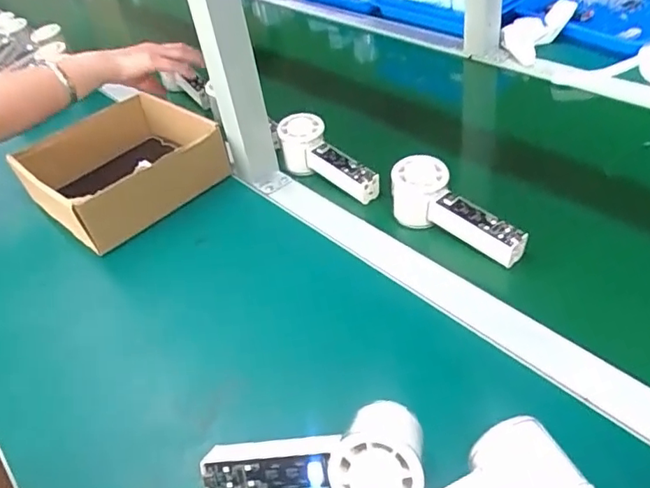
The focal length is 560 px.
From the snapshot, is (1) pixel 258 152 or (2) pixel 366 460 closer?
(2) pixel 366 460

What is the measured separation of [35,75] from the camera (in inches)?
29.60

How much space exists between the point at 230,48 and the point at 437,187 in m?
0.29

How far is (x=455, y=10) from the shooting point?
973 millimetres

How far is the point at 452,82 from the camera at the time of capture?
1.03 m

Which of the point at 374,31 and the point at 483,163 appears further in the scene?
the point at 374,31

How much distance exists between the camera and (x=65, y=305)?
2.671 feet

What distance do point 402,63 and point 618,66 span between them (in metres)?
0.38

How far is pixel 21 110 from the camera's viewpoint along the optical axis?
75.8cm

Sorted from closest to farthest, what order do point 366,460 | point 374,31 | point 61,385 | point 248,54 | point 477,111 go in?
point 366,460, point 248,54, point 61,385, point 477,111, point 374,31

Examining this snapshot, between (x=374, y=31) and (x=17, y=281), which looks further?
(x=374, y=31)

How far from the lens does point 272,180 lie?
2.313 ft

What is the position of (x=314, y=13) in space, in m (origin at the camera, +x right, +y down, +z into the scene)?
(-0.023, -0.519, 1.252)

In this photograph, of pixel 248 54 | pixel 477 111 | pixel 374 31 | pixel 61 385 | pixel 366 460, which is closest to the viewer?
pixel 366 460

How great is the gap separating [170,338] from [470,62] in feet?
2.11

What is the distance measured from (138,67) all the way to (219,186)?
254 millimetres

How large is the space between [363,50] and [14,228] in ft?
2.68

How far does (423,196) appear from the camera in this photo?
56.2cm

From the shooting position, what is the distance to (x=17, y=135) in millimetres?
741

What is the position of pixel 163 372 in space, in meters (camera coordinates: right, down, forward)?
(-0.237, 0.189, 0.832)

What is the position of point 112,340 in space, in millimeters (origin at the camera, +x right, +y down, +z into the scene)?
(-309, 140, 823)

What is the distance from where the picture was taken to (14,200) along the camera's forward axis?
0.77 meters

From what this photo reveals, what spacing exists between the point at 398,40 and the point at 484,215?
630mm
